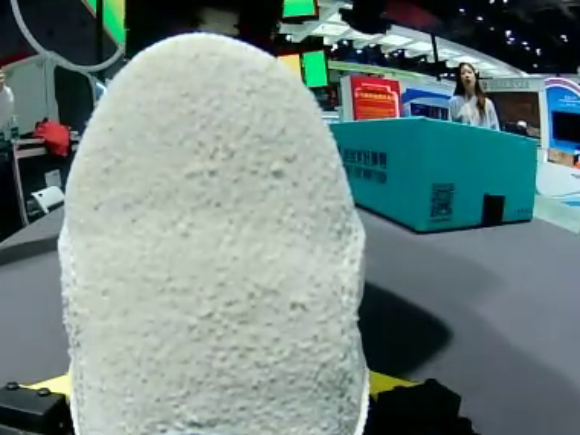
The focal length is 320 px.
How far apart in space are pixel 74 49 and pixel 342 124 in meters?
5.969

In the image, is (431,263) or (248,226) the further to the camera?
(431,263)

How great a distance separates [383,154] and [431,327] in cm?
30.4

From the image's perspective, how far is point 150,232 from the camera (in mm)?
52

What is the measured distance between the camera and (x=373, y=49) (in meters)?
6.686

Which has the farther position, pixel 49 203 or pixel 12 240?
pixel 49 203

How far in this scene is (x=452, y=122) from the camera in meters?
0.361

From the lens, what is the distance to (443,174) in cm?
37.3

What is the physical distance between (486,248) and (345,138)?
0.308m

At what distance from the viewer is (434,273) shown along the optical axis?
0.878 feet

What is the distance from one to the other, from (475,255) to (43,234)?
0.628 meters

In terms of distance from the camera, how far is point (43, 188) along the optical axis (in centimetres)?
178.0

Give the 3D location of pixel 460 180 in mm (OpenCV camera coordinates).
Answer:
(226, -52, 384)

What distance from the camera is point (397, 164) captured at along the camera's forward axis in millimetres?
416

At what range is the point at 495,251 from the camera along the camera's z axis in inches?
12.73

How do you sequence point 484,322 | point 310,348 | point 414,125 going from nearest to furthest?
1. point 310,348
2. point 484,322
3. point 414,125

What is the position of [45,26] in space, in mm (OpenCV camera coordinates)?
(-3924, -3560, 3695)

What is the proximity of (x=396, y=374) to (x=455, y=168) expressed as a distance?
0.314 meters

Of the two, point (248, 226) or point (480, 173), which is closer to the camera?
point (248, 226)

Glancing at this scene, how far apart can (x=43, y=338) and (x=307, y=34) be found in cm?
789.5

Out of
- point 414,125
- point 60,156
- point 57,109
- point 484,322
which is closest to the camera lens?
point 484,322

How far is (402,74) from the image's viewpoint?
22.214ft

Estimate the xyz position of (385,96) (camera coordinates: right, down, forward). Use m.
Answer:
(2.256, -2.738, 6.834)
